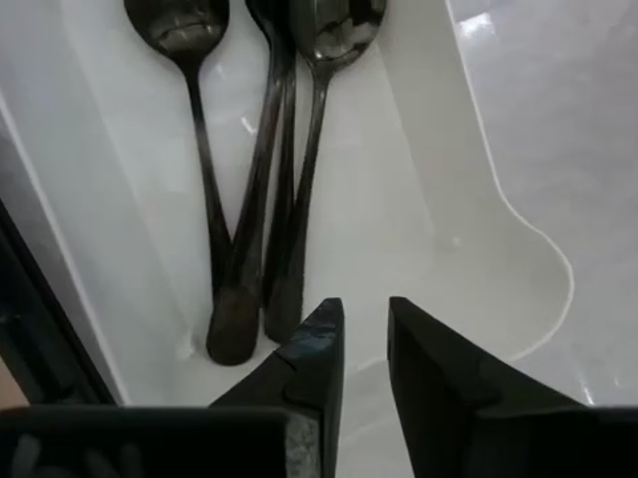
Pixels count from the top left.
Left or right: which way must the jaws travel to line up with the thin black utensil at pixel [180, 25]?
Left.
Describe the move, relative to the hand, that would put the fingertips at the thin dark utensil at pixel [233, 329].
0.048 m to the left, then 0.044 m down, then 0.067 m forward.
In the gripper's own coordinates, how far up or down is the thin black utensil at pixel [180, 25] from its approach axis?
0.079 m up.
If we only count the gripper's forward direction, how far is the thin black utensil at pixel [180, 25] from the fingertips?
Approx. 0.094 m.
